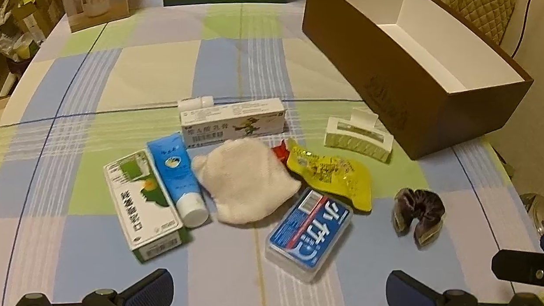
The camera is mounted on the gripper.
If this photo were mirrored left to right, would the dark scrunchie end up on the right half? Answer in JSON. Answer: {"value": "no"}
When passing the dark scrunchie over to the blue tube, does the object travel rightward in the photo? Answer in JSON. Answer: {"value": "no"}
With y measured downward from the top of the image, whose center has the higher y number, the dark scrunchie or the yellow snack packet at column 333, row 173? Answer in JSON. Answer: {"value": "the dark scrunchie"}
